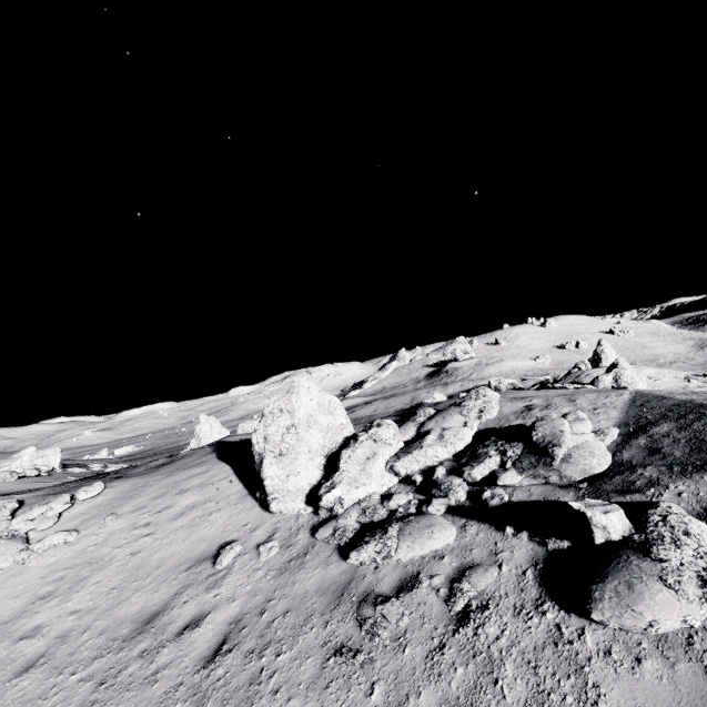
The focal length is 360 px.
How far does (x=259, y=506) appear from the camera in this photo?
395 inches

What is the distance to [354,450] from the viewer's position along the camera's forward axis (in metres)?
9.42

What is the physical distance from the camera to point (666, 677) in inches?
138

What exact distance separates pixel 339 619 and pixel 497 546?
9.08 ft

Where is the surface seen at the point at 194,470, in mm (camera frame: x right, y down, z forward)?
(-6405, 4774, 14341)

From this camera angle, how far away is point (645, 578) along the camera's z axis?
4157 mm

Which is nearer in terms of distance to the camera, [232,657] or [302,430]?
[232,657]

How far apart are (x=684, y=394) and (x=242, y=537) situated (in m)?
12.0

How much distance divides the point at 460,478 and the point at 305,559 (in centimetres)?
365

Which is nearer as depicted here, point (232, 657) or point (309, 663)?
point (309, 663)

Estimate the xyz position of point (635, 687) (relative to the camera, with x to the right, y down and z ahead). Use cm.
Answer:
(280, 333, 351)

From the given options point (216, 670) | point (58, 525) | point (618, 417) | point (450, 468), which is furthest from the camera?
point (58, 525)

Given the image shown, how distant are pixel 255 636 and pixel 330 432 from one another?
18.3ft

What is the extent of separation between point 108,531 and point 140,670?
6516 mm

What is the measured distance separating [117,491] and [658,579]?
1697cm

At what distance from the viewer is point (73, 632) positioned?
7.35 meters

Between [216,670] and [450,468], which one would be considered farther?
[450,468]

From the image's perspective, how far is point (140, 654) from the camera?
629 centimetres

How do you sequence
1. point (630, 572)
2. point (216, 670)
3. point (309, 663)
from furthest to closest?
point (216, 670) → point (309, 663) → point (630, 572)

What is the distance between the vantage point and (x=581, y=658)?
153 inches

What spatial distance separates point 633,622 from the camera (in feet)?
12.9

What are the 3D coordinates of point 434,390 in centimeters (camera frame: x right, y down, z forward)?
(1558, 735, 6813)

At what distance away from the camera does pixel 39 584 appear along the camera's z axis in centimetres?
923
